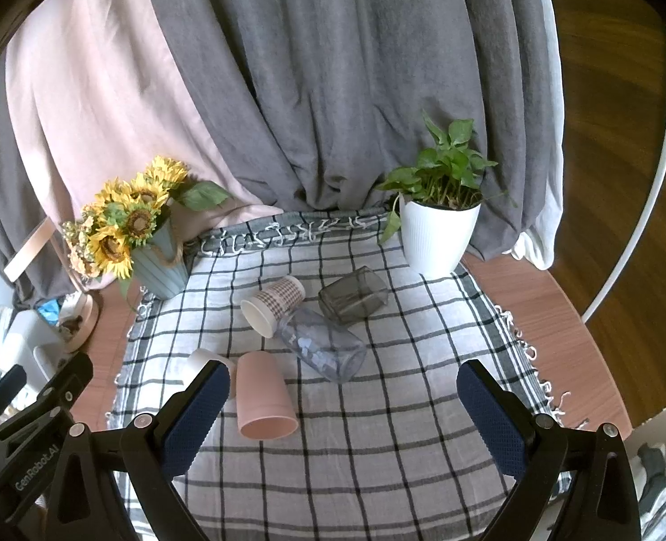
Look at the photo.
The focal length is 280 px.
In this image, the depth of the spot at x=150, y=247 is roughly 42.3 cm.
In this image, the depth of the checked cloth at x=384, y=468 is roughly 26.7 cm.
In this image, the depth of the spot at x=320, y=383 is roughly 36.5 cm.
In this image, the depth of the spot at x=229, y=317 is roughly 47.2 cm.
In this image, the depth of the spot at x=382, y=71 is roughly 40.5 cm.
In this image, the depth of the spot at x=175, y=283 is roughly 52.1 cm.
